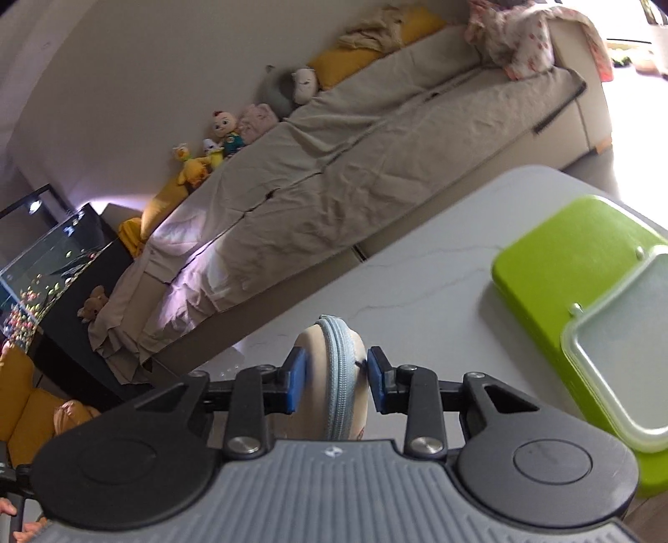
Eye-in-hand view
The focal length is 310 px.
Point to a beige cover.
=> 334,175
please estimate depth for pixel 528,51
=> Approximately 69.7 cm.
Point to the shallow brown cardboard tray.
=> This photo doesn't show any shallow brown cardboard tray.
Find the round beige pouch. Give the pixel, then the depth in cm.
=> 334,375, 12.1 cm
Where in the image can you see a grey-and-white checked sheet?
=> I can't see the grey-and-white checked sheet here.
